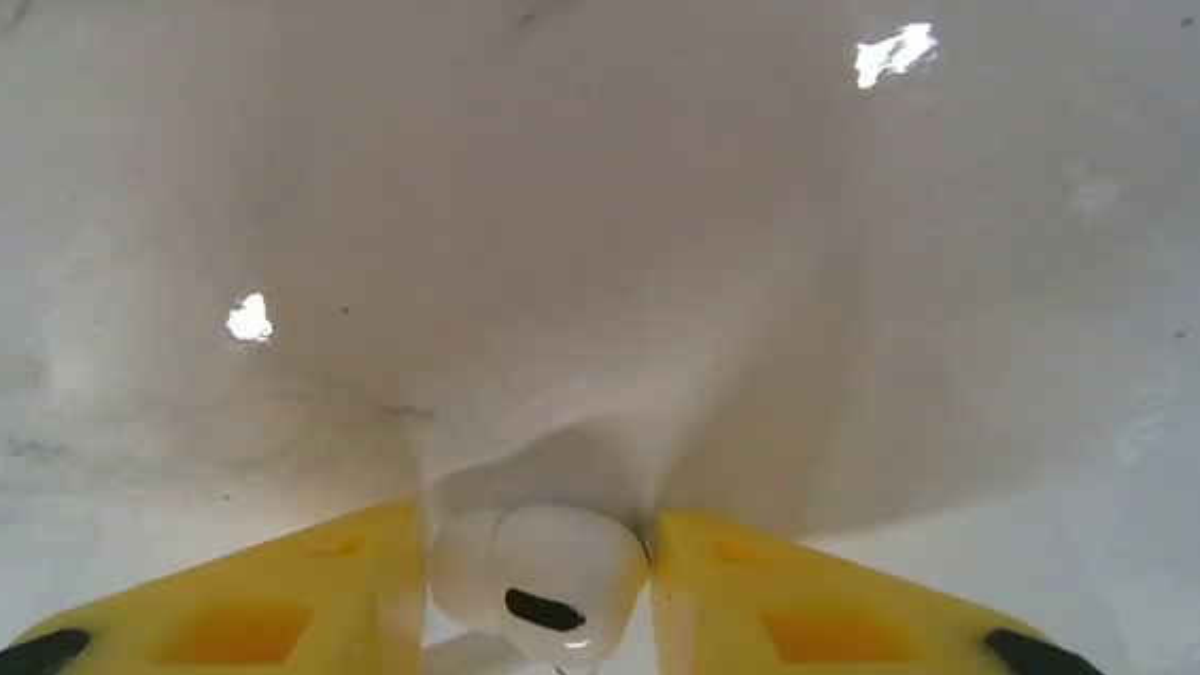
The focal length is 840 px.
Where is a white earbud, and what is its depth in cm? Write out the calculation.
Position in the image: (546, 578)
Edges: (440, 534), (630, 614)
Size in the image = √((630 - 440)² + (614 - 534)²) = 206 px
Real size ≈ 2.2 cm
Depth = focal length · real size / size in the image = 840 · 2.2 / 206 = 9.0 cm
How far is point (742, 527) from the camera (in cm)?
8.3
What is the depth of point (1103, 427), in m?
0.082
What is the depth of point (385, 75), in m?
0.065
